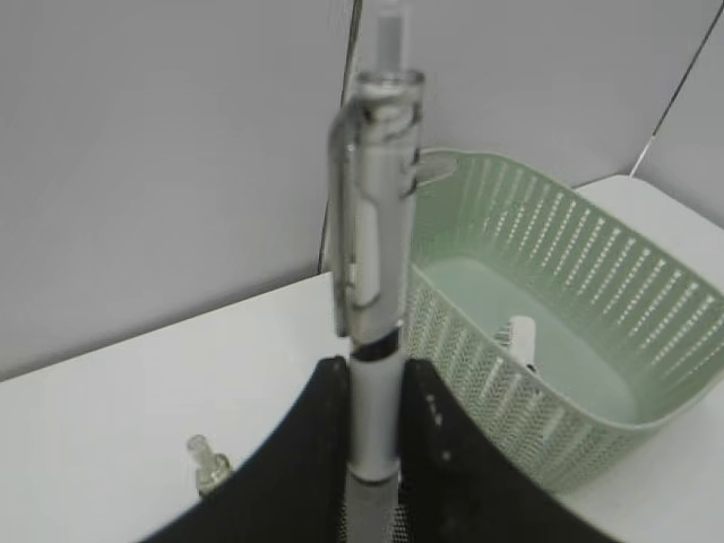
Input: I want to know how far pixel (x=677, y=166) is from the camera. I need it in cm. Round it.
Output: 58 centimeters
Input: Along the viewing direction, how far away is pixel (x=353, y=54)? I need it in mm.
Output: 315 millimeters
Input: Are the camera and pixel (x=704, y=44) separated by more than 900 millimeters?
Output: No
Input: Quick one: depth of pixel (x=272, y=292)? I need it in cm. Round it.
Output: 39 centimeters
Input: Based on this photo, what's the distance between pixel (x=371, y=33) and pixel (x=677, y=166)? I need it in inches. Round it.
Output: 16 inches
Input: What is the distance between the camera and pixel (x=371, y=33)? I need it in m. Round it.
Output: 0.31 meters
